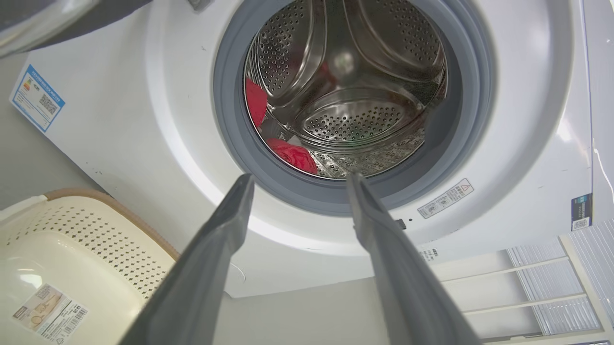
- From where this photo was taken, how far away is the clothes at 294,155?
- 49.1 cm.
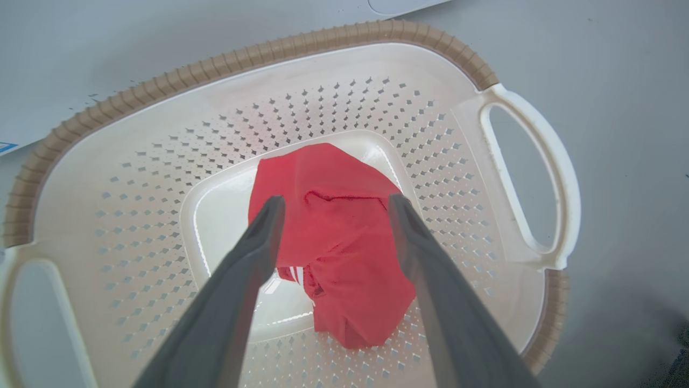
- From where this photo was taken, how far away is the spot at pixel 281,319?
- 30.0 cm.
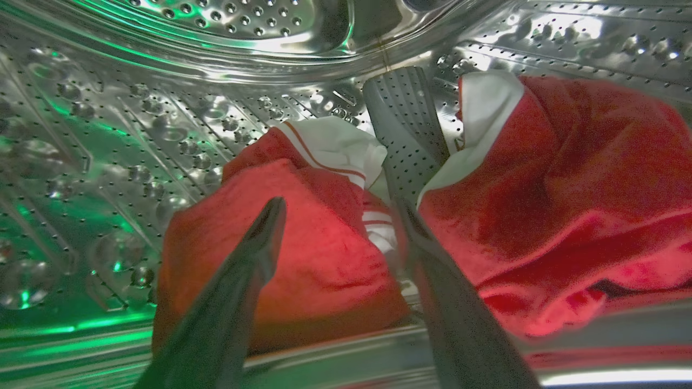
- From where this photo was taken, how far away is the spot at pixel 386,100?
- 26.7 cm.
